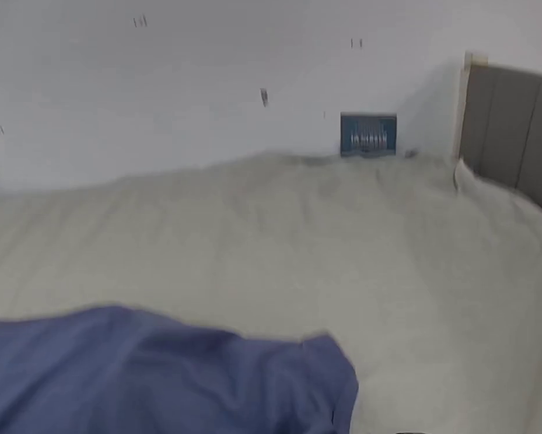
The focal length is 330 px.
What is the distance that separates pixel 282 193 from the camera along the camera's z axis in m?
0.69

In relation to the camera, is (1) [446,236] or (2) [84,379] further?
(1) [446,236]

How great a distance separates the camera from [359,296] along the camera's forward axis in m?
0.39

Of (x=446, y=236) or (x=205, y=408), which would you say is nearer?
(x=205, y=408)

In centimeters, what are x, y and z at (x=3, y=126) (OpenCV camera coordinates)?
(-99.1, -40.4, 97.4)

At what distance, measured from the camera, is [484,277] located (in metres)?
0.40

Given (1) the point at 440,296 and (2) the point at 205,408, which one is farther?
(1) the point at 440,296

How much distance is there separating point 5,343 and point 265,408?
0.39 meters

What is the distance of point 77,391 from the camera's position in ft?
0.95

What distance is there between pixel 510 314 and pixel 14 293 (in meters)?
0.76

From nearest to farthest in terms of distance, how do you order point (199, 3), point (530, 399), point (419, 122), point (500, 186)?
point (530, 399) < point (500, 186) < point (199, 3) < point (419, 122)

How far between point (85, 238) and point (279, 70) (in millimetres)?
696

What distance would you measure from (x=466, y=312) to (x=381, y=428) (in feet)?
0.62

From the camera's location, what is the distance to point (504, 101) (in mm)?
645

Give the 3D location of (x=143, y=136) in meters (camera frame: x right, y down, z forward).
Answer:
(-0.405, -0.273, 1.021)

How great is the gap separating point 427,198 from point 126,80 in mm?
907

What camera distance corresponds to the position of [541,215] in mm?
491

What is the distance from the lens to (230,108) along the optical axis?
98.5cm

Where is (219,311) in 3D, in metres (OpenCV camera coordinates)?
(-0.064, 0.114, 0.391)

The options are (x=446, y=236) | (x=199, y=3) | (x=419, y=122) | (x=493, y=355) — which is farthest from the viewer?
(x=419, y=122)

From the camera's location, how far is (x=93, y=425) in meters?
0.24

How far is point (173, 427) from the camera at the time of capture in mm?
240

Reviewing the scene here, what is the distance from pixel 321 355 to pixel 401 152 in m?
0.88
